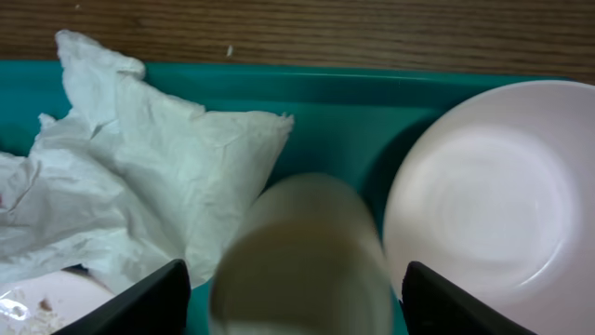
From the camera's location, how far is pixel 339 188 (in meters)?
0.167

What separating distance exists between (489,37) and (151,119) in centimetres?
18.4

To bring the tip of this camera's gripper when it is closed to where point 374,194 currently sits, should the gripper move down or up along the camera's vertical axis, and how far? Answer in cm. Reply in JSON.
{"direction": "up", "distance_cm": 1.9}

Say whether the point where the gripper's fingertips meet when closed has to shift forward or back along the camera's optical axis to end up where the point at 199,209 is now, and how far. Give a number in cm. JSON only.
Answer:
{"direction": "forward", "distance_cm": 6.6}

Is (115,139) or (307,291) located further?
(115,139)

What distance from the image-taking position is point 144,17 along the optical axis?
18.1 cm

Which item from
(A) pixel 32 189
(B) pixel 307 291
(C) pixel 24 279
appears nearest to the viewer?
(B) pixel 307 291

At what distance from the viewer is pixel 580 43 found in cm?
15.8

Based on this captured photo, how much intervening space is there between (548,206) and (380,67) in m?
0.114

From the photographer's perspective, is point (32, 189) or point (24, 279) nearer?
point (24, 279)

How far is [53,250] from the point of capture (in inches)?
5.40

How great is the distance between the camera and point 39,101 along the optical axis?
18.2cm

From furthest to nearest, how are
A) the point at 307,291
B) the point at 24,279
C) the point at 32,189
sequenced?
1. the point at 32,189
2. the point at 24,279
3. the point at 307,291

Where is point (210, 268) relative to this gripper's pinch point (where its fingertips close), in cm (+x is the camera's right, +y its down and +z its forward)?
(-4.6, 2.1, 7.1)

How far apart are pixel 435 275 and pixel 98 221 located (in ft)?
0.488

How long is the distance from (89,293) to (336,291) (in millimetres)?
157

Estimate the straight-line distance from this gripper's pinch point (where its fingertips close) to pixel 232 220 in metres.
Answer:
0.074

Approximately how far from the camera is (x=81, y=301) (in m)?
0.177

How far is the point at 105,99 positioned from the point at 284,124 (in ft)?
0.317

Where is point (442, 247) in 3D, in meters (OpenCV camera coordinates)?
(0.080, 0.044, 0.162)

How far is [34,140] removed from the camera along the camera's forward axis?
7.19 inches

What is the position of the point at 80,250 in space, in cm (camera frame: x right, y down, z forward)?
(-10.3, 4.1, 14.4)

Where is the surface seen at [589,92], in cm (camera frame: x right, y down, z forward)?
(11.7, -2.9, 11.9)

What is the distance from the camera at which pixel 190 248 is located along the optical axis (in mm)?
161

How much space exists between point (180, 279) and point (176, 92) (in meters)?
0.114

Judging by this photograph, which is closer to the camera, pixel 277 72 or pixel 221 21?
pixel 277 72

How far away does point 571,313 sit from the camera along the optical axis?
136mm
